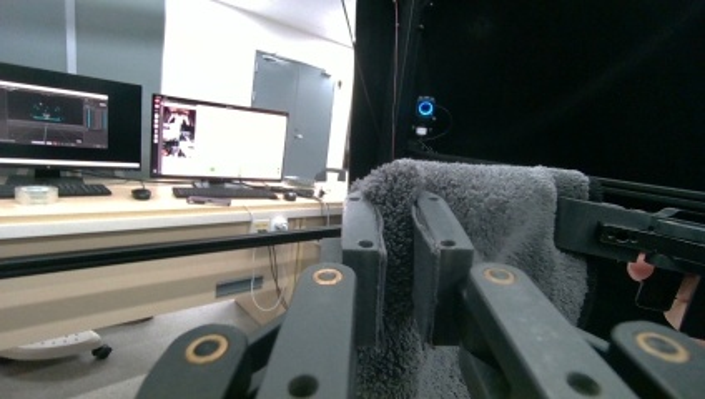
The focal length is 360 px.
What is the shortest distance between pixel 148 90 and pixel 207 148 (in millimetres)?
408

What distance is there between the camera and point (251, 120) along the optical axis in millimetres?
1737

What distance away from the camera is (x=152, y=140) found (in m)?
1.496

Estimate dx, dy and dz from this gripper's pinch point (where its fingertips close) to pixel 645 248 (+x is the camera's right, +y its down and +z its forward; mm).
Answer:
(120, 14, 45)

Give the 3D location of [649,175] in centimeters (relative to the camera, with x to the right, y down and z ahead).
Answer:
(79.1, -6.5, 95.5)

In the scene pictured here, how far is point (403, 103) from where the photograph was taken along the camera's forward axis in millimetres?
1426

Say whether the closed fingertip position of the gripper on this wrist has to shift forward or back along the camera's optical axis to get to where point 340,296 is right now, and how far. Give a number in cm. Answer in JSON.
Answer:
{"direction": "back", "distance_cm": 5.0}

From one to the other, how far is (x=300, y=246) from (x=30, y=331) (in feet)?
3.196

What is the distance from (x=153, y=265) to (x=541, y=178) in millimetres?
1419

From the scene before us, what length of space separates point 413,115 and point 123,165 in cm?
122.4

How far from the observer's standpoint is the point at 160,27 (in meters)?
1.642

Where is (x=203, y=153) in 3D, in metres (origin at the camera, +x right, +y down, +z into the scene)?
(-0.679, -0.209, 1.637)

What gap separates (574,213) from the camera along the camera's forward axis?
164 mm

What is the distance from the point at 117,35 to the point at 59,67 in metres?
0.263

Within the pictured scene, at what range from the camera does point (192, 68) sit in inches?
155.49

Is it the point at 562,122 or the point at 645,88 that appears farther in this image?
the point at 562,122

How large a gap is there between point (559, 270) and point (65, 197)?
152.9 cm

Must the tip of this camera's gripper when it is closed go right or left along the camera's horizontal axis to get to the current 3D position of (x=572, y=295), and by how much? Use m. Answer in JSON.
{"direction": "right", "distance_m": 0.094}

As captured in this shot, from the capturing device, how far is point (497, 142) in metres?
1.278

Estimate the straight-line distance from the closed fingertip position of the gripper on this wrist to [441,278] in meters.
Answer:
0.039

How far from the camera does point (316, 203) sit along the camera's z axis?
168.3cm

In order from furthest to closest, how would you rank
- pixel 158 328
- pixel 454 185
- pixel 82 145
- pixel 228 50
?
pixel 228 50, pixel 158 328, pixel 82 145, pixel 454 185

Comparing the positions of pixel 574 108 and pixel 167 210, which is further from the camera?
pixel 167 210

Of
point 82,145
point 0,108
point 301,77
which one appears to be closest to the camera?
point 0,108

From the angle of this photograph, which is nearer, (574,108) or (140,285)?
(574,108)

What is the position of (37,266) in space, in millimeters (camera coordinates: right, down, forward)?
(-715, 152, 811)

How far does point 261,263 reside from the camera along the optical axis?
5.226 ft
